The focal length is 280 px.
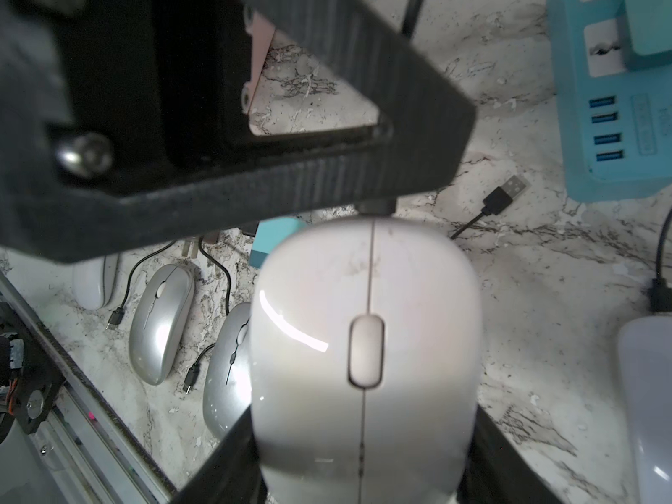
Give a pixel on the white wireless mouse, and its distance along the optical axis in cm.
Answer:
(365,348), 6.0 cm

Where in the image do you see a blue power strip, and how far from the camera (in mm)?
(632, 130), 142 mm

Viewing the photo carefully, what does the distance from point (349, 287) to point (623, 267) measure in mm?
196

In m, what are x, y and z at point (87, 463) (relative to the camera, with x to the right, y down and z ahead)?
(-0.263, 0.209, 0.320)

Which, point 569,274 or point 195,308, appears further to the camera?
point 195,308

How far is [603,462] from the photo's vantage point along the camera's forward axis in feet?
0.49

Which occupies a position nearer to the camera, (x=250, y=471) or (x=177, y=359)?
(x=250, y=471)

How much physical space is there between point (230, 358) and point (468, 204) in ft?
0.71

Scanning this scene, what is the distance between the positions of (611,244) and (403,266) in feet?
0.60

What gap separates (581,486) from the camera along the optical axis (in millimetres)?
152

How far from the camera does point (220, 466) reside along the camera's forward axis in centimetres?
6.8

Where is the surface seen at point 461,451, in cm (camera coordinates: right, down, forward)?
(3.1, 4.5, 6.7)

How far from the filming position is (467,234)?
0.20m

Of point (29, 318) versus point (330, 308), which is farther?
point (29, 318)

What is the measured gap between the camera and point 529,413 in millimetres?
167

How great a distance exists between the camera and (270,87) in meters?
0.30

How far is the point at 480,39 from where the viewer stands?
21.6cm

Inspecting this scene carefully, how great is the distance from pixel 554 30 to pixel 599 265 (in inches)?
6.05

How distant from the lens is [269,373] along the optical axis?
0.217 ft

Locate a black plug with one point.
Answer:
[376,205]
